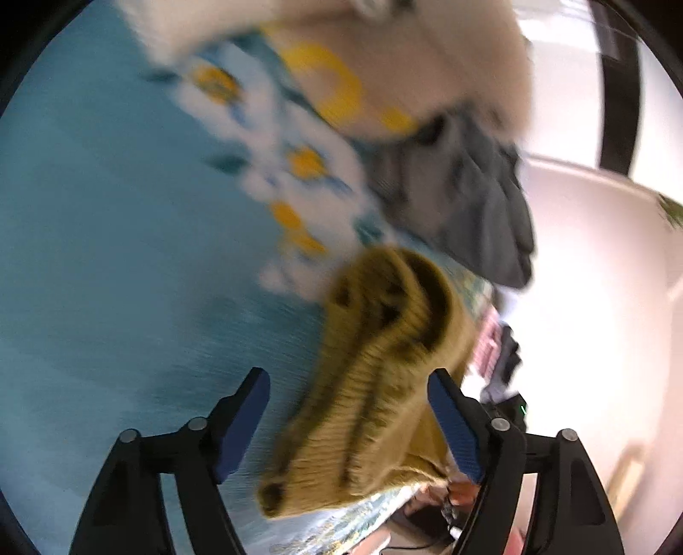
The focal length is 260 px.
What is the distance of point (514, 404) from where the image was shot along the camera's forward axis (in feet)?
0.947

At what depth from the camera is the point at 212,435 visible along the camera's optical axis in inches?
2.63

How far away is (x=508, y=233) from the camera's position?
0.260 m

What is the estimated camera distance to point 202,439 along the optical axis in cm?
6.3

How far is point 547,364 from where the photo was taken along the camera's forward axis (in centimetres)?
158.4

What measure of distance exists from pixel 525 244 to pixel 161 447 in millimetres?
393

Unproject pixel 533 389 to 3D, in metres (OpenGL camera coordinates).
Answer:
(1.530, -0.790, -1.619)

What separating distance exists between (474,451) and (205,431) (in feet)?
0.285

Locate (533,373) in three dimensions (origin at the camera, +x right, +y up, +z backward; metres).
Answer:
(1.529, -0.665, -1.652)

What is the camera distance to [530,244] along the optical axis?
0.290 metres

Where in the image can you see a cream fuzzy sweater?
[384,51]

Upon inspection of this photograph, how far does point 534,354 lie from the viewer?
1.686m

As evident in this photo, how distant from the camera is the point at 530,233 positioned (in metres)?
0.282
